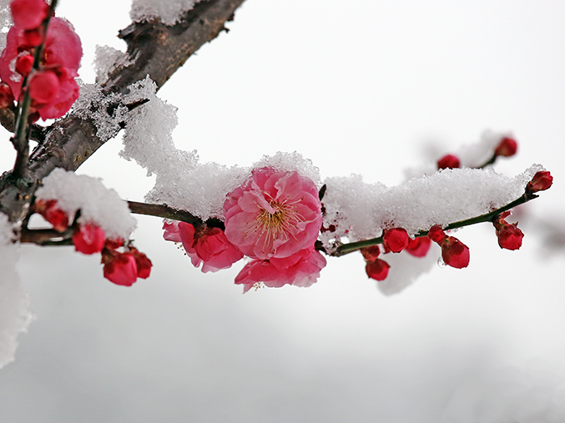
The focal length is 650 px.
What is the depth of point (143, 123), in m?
0.185
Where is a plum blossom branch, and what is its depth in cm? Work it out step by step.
Location: (423, 234)
Opposite edges: (320, 250), (537, 197)
Span in the image = sqrt((537 - 320)^2 + (250 - 197)^2) = 223 px
Real span: about 6.3 cm
Distance = focal length * real span / span in the image = 650 * 6.3 / 223 = 18.4 cm
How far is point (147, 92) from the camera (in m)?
0.177
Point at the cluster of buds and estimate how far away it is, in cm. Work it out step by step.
Location: (98, 243)
Opposite edges: (34, 203), (146, 278)
Span in the image = sqrt((146 - 34)^2 + (278 - 203)^2) = 135 px
Real span: about 2.9 cm
Distance = focal length * real span / span in the image = 650 * 2.9 / 135 = 14.0 cm
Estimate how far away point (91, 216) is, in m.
0.137
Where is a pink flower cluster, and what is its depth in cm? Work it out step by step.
Location: (261, 232)
Opposite edges: (166, 239), (321, 219)
Span in the image = sqrt((321 - 166)^2 + (239 - 219)^2) = 156 px
Real span: about 4.3 cm
Distance = focal length * real span / span in the image = 650 * 4.3 / 156 = 17.9 cm
